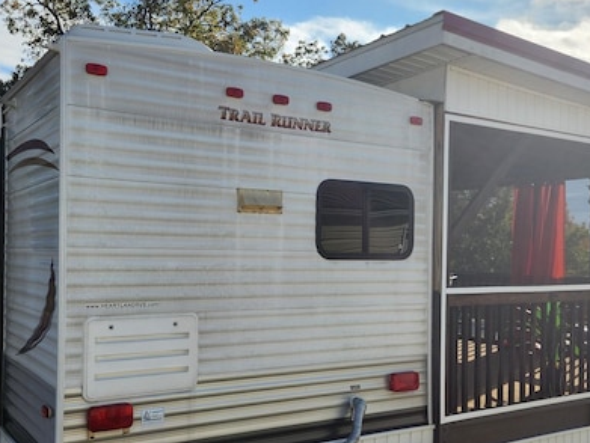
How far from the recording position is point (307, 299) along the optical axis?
3.34m

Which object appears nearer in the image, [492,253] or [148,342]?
[148,342]

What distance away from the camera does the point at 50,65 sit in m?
2.80

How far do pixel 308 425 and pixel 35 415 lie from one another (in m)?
1.56

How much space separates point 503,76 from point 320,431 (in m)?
2.86

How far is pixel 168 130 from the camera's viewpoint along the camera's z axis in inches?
114

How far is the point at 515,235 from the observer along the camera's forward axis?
6.25m

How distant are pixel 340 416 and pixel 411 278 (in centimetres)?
103

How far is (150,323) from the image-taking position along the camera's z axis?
2780 mm

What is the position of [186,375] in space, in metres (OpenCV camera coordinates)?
(-0.57, 0.82, 2.87)

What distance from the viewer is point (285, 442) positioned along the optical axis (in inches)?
127

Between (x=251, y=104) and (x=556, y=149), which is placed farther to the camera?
(x=556, y=149)

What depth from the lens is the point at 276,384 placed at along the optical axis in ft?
10.5

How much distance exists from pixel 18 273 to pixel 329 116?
2.12 m

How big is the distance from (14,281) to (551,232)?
5.25 m

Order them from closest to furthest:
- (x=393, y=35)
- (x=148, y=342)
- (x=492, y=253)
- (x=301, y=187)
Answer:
(x=148, y=342) < (x=301, y=187) < (x=393, y=35) < (x=492, y=253)

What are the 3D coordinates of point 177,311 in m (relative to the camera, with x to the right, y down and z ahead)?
(-0.62, 0.47, 2.88)

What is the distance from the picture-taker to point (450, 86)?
4060 mm

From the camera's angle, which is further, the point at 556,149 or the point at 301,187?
the point at 556,149

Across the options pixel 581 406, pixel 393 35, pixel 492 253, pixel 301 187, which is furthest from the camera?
pixel 492 253

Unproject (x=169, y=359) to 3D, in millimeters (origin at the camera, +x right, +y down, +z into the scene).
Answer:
(-653, 719, 2827)

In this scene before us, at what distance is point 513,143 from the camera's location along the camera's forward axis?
496 cm

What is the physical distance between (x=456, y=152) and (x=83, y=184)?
457 cm
